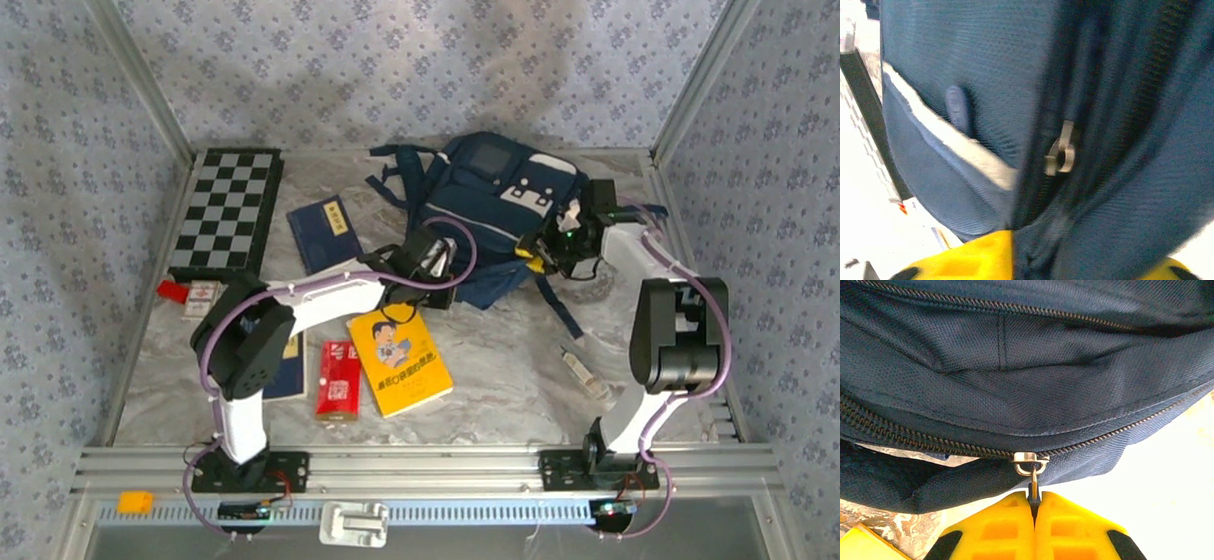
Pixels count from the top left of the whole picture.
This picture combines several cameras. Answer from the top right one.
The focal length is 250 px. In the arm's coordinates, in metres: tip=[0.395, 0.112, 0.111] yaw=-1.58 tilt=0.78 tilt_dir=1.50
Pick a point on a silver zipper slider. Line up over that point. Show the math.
Silver zipper slider: at (1059, 155)
Going straight down, the gripper lands at: (1146, 161)
Gap right in the image ≈ 0.005 m, ignoring height (the point only appears left of the landing spot because of the viewpoint)
Gap up in the image ≈ 0.035 m
Image right, in the arm's axes = (cos(yaw), sin(yaw)) = (cos(-1.58), sin(-1.58)) = (-0.009, -1.000)
Image up, in the arm's axes = (-sin(yaw), cos(yaw)) = (1.000, -0.009)
Move = gap right * image right + gap up * image up = 0.005 * (-0.009, -1.000) + 0.035 * (1.000, -0.009) = (0.035, -0.005) m
Target = tip + move = (0.395, 0.112) + (0.035, -0.005) = (0.430, 0.107) m
Length of the move = sqrt(0.035^2 + (-0.005)^2) = 0.035 m
Lined up before moving (within 0.02 m)? 0.035 >= 0.02, so no
